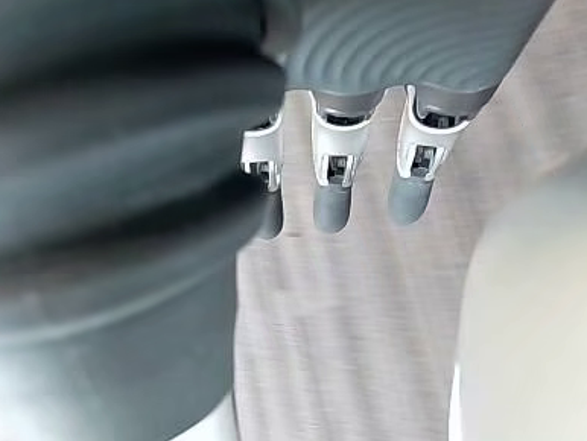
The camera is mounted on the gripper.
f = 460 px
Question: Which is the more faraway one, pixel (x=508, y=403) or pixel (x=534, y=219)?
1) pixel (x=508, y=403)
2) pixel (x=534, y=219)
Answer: 2)

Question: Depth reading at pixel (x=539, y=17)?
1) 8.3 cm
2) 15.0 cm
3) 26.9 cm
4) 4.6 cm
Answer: 1)

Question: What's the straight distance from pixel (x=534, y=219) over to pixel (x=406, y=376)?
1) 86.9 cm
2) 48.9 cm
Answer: 2)

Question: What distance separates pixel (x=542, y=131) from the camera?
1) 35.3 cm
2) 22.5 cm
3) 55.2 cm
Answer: 3)

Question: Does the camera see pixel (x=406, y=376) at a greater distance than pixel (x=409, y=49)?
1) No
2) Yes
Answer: 2)

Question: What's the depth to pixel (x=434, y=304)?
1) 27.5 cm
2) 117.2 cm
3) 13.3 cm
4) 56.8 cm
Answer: 4)

